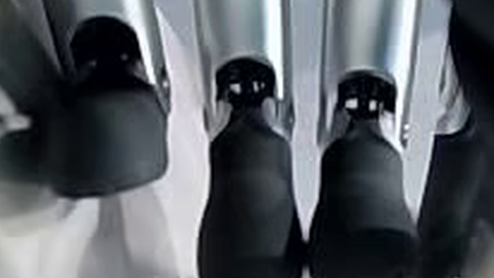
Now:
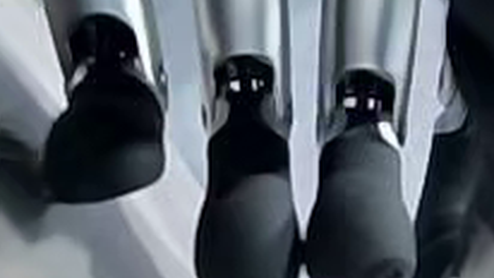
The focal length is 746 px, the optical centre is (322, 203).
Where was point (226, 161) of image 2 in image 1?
on the gripper
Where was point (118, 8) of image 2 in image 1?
on the gripper
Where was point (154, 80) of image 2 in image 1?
on the gripper
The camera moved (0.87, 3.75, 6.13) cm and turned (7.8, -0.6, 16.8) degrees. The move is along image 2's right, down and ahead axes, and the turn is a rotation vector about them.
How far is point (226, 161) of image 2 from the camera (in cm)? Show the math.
In image 1: it moves with the camera, so can't triangulate
Depth by eye ≈ 13.4 cm
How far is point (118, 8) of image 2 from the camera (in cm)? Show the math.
In image 1: it moves with the camera, so can't triangulate
Depth by eye ≈ 12.9 cm
